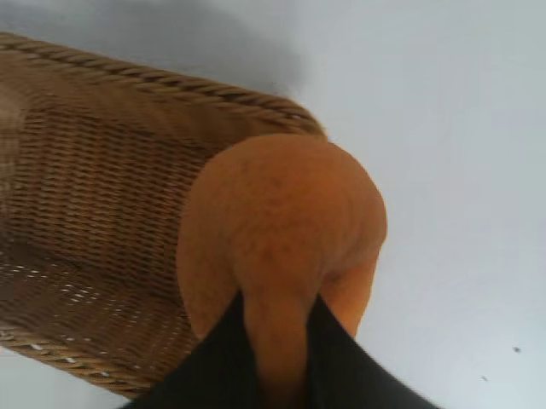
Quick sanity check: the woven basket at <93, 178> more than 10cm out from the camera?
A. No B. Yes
B
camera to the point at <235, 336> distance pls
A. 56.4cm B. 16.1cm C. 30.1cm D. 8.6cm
D
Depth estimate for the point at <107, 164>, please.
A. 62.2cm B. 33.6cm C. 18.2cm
B
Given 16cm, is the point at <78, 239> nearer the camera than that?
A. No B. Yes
A
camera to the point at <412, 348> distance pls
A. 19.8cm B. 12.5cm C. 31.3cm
C
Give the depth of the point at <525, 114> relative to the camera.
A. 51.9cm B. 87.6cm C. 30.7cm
C
